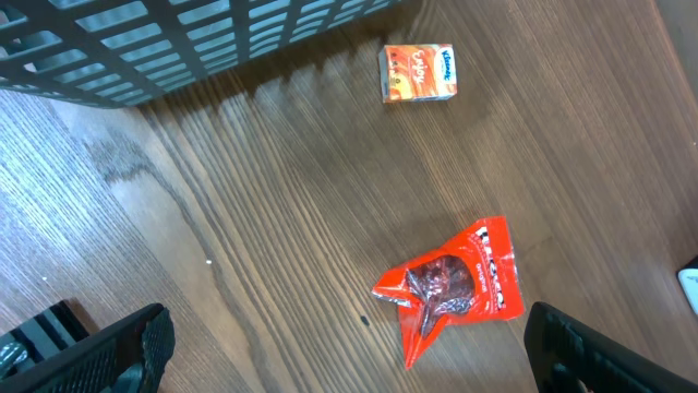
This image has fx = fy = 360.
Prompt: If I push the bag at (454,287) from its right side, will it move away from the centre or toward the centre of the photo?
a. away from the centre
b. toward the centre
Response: b. toward the centre

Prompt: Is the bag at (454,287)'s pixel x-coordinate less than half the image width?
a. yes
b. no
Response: b. no

